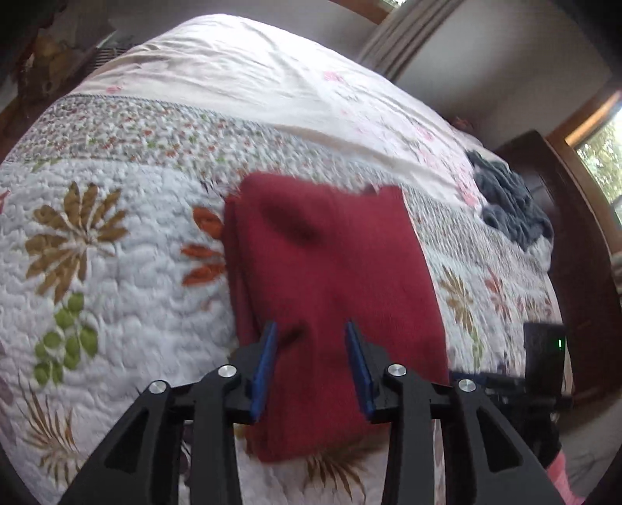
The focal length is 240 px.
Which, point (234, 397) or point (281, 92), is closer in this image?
point (234, 397)

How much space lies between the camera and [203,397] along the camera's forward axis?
6.1cm

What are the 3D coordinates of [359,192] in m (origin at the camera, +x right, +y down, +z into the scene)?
(0.081, -0.121, 0.382)

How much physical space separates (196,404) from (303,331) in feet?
0.38

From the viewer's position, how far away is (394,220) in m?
0.29

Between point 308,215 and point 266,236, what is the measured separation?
1.86 inches

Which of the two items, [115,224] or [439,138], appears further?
[439,138]

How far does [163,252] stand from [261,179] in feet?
0.37

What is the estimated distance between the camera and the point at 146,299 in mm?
158

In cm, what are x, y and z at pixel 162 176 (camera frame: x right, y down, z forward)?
(-16.4, -9.8, 21.4)

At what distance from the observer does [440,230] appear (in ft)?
1.58

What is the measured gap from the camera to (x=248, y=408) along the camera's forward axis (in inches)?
2.50

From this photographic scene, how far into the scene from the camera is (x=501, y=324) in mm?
421

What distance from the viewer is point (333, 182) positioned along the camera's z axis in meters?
0.37

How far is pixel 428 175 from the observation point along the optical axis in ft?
1.87

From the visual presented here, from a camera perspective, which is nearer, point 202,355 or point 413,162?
point 202,355

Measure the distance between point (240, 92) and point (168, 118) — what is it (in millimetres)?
197
